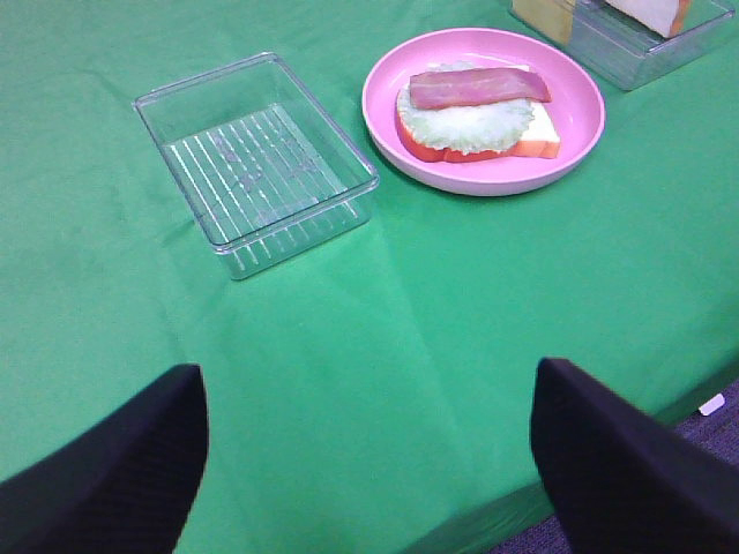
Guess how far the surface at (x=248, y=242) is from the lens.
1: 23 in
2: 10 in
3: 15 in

3: 15 in

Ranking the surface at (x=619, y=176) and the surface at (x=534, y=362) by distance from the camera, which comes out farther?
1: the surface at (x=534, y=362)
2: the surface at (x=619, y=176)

2: the surface at (x=619, y=176)

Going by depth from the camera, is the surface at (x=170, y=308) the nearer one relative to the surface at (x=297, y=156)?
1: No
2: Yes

2: Yes

